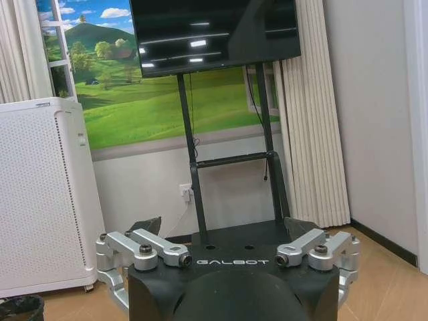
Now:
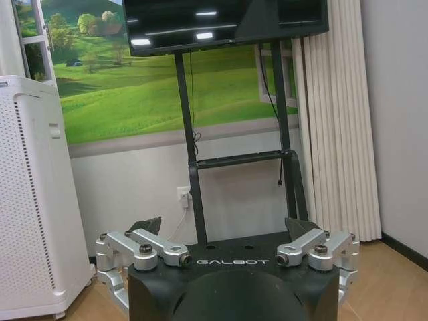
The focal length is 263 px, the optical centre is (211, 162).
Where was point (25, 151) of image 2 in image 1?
[63, 156]
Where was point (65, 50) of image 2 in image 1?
[84, 71]
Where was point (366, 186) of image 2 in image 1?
[337, 180]
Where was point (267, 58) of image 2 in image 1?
[253, 76]
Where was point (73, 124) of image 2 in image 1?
[92, 132]
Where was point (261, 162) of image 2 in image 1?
[250, 162]
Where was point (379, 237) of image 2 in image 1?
[348, 222]
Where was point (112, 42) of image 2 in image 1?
[123, 64]
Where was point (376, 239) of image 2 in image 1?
[346, 224]
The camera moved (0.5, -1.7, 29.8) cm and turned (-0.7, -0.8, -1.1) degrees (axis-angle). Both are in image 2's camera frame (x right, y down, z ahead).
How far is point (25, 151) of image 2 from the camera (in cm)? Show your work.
Same point in image 1: (63, 156)
Lens distortion: small
With the camera's turn undone = (63, 156) rotated by (0.7, 0.8, 1.1) degrees = (68, 150)
Disparity in x = 68 − 25 = 43 px
Pixels from centre = 68 − 211 = -143 px
Depth = (focal length × move right − pixels from centre × move ahead) ÷ disparity = (263 × 0.5 − (-143) × 29.8) ÷ 43 = (131.5 − (-4261.4)) ÷ 43 = 4392.9 ÷ 43 = 102.2 cm
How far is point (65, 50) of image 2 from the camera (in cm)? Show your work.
Same point in image 1: (84, 71)
Lens distortion: small
With the camera's turn undone = (84, 71) rotated by (0.7, 0.8, 1.1) degrees = (90, 66)
Disparity in x = 90 − 65 = 25 px
Pixels from centre = 90 − 211 = -121 px
Depth = (focal length × move right − pixels from centre × move ahead) ÷ disparity = (263 × 0.5 − (-121) × 29.8) ÷ 25 = (131.5 − (-3605.8)) ÷ 25 = 3737.3 ÷ 25 = 149.5 cm
